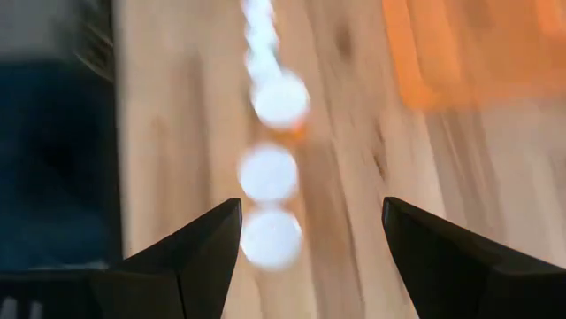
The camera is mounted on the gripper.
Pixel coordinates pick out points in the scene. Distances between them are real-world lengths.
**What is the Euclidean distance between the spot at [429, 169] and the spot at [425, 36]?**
0.138 m.

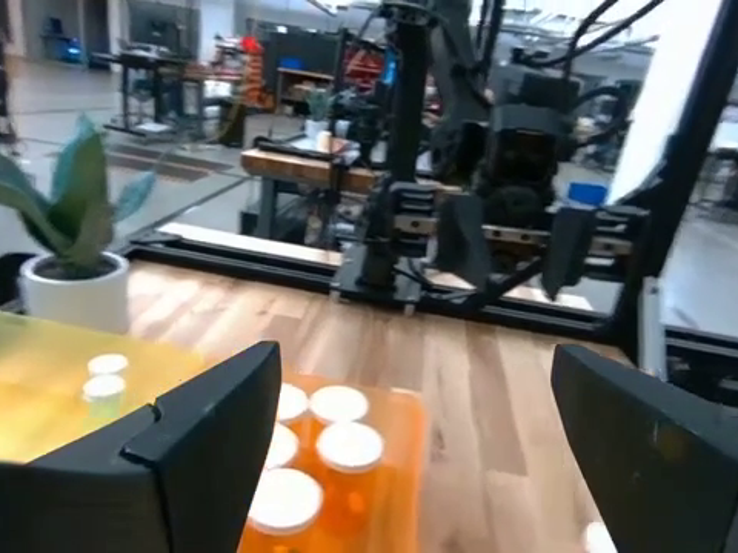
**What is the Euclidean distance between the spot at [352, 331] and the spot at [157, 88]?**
4.998 m.

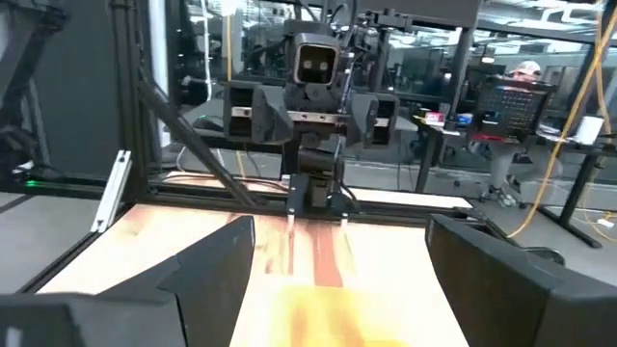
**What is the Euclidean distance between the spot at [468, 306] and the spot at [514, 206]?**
3.468 m.

